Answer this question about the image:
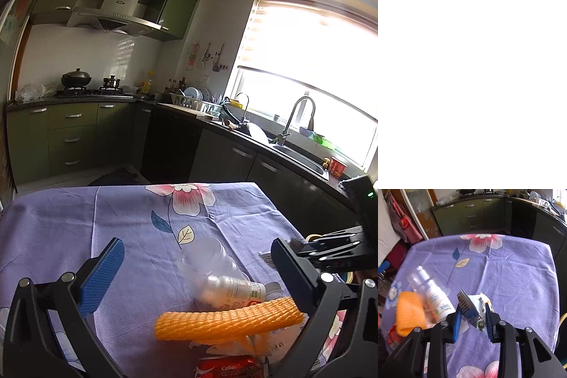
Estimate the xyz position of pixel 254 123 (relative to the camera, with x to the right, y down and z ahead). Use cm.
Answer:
(55.1, -55.9, 137.6)

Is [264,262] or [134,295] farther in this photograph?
[264,262]

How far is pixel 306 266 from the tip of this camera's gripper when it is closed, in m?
0.080

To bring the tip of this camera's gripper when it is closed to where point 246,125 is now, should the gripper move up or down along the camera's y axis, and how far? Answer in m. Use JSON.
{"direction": "up", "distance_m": 0.444}

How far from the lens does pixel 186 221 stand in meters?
0.352

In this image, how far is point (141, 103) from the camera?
4.914ft

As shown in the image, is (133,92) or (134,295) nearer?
(134,295)

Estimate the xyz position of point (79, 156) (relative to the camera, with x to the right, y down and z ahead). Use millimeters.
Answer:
(-1022, -300, 1416)

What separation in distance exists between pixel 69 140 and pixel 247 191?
1507 millimetres

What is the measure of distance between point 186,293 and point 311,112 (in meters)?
1.163

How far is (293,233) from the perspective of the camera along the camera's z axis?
1.281 ft

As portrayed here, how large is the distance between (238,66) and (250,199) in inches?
60.98

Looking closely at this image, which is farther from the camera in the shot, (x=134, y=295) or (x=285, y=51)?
(x=285, y=51)

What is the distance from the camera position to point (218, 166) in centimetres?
107.7

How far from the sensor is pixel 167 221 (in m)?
0.339

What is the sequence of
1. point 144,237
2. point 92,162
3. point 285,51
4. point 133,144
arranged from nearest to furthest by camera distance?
point 144,237, point 285,51, point 92,162, point 133,144

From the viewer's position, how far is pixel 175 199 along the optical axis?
14.84 inches

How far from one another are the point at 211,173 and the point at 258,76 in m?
1.068

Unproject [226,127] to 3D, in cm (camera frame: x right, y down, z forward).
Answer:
(22.5, -38.3, 104.7)

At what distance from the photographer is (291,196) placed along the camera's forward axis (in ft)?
2.608

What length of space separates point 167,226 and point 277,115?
1.407 meters

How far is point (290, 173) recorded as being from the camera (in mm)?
773

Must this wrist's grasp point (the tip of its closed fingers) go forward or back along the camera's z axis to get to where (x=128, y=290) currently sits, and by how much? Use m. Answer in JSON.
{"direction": "forward", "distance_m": 0.069}

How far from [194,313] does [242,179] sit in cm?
89.9

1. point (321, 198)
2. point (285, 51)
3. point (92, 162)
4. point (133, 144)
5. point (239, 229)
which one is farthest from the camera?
point (133, 144)

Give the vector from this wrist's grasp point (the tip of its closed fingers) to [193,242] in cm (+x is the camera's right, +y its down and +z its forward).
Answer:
(0.2, 5.8, 17.8)

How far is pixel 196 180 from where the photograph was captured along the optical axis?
1.227m
